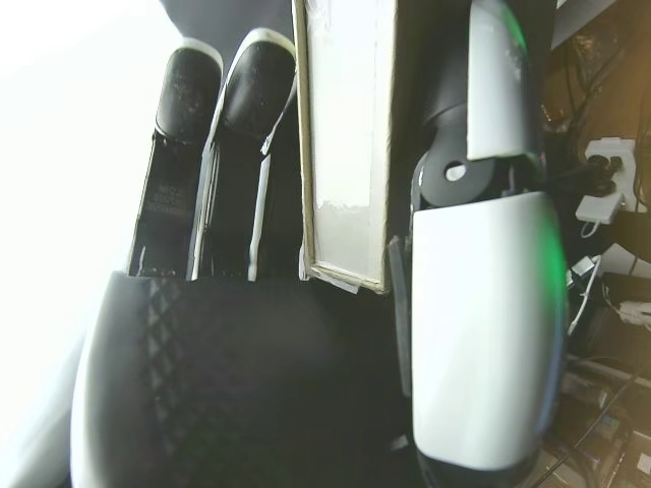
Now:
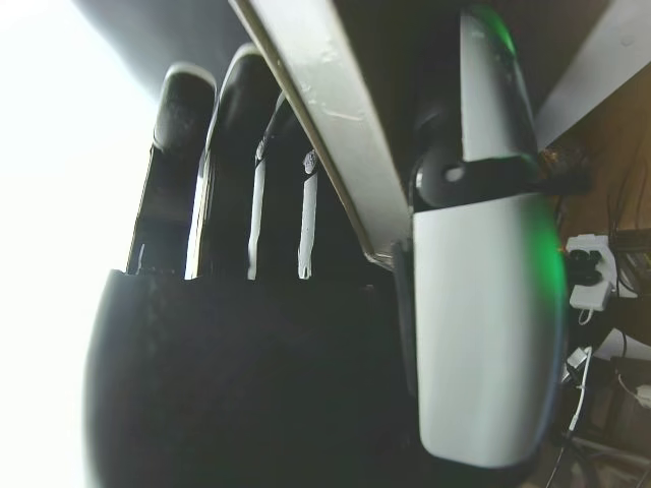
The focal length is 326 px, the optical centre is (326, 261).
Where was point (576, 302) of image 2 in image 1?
[582, 214]
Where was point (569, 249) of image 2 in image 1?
[588, 156]
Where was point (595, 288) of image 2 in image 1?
[606, 199]
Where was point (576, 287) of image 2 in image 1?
[585, 198]
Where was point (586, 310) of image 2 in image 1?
[591, 223]
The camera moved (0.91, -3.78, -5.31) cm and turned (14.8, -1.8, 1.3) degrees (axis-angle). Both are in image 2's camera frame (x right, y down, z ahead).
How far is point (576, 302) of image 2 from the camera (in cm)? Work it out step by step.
Match in image 1: (582, 214)
Lens distortion: too large to triangulate
Estimated depth ~ 78.8 cm
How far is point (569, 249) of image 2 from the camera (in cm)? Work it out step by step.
Match in image 1: (588, 156)
Lens distortion: too large to triangulate
Estimated depth ~ 74.7 cm
